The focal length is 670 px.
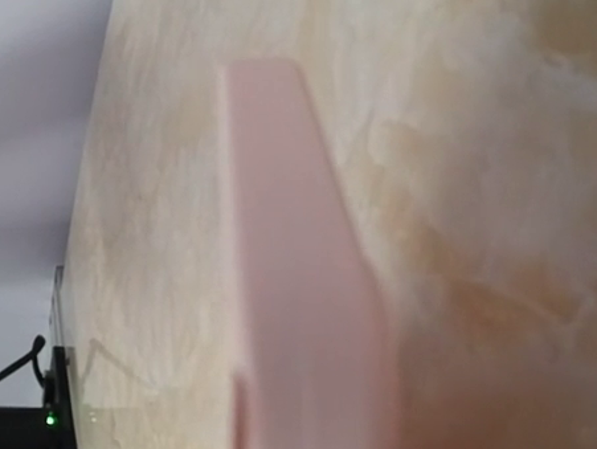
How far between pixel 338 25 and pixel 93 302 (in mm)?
376

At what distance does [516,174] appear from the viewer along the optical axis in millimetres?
117

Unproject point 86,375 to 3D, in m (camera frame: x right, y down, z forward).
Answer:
(-0.166, 0.117, 0.506)

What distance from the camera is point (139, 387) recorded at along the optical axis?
0.347 metres

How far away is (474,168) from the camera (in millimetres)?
128

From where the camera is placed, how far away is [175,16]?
0.350 meters

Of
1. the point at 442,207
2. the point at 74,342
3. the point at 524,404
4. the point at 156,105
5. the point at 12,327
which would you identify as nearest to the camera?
the point at 524,404

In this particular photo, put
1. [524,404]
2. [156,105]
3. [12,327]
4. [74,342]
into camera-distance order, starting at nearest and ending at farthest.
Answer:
[524,404] → [156,105] → [74,342] → [12,327]

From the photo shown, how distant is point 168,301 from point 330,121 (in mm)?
158

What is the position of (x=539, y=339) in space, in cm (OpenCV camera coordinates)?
(4.0, 1.9, 10.9)

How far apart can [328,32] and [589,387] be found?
0.412ft

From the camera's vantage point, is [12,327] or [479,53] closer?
[479,53]

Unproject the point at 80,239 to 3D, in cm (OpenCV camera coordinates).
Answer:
(-19.7, 1.3, 59.2)

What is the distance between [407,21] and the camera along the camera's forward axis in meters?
0.154

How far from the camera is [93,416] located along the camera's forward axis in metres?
0.465

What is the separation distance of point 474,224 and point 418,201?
1.9 centimetres

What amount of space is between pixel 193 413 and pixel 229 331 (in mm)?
50

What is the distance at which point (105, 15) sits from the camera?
59.9cm

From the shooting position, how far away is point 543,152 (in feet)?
0.368

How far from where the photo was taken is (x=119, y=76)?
0.486 metres

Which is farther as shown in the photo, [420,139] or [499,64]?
[420,139]

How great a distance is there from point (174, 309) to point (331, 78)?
0.153 meters
